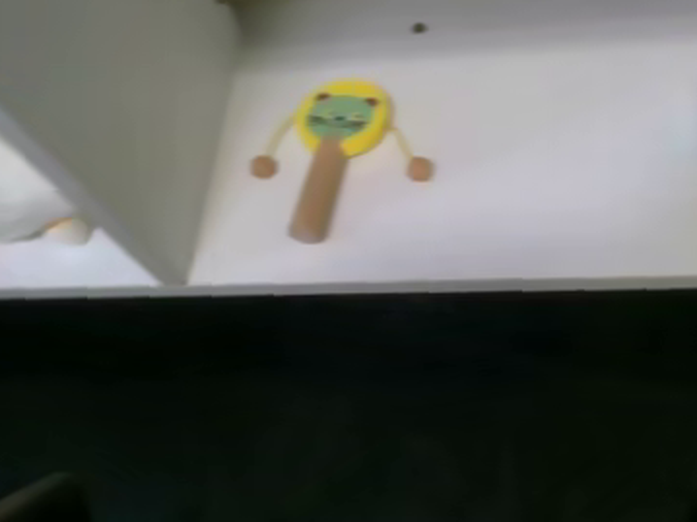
Q1. I wonder if the spot at <466, 130> is further away from the camera than the spot at <16, 356>.
A1. nope

Q2. What distance separates the spot at <637, 117> from the camera?
A2. 32.1 cm

Q3. What's the distance to the spot at <292, 163> from the camera position?
A3. 35.0 cm

Q4. Of the spot at <222, 344> and the spot at <511, 148>, which one is farther from the camera?
A4. the spot at <222, 344>

Q5. How far away from the viewer does the spot at <474, 408> sit?
A5. 35.6 cm

